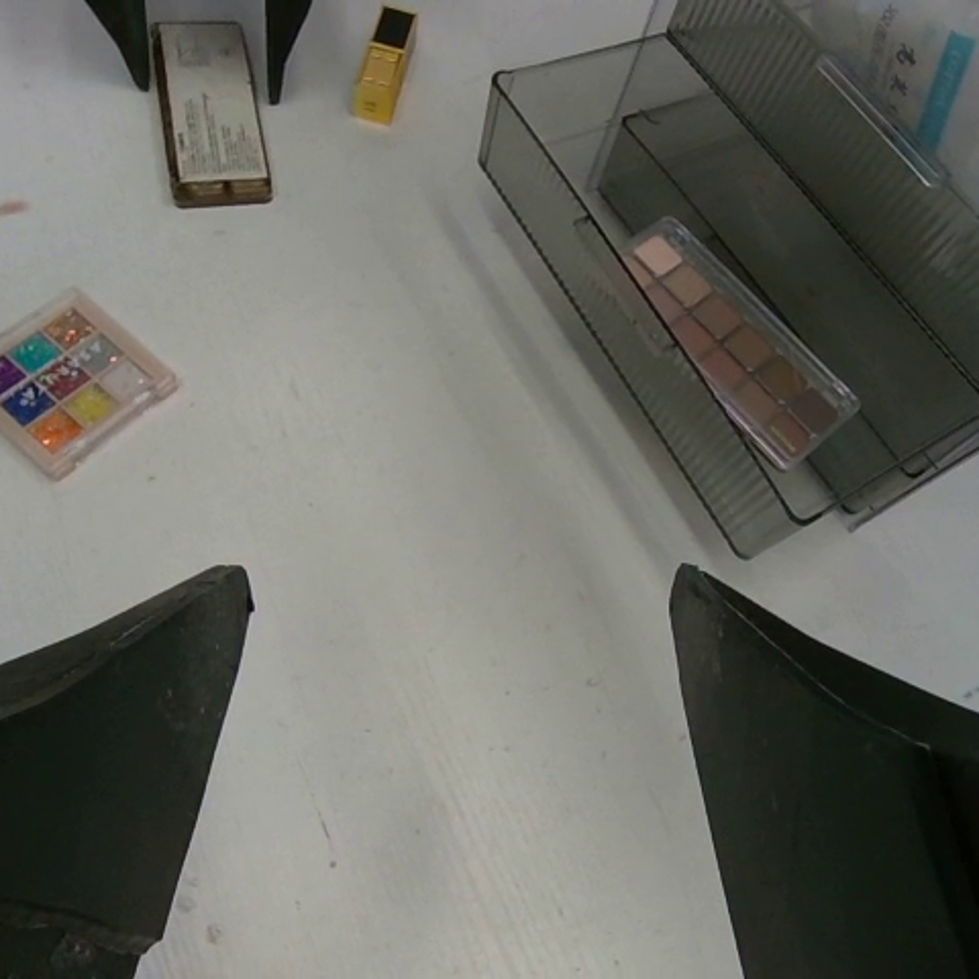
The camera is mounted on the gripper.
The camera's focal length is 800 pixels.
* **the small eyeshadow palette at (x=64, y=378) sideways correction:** Left by 19 cm.
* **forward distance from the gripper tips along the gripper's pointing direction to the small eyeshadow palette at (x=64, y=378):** 19 cm.
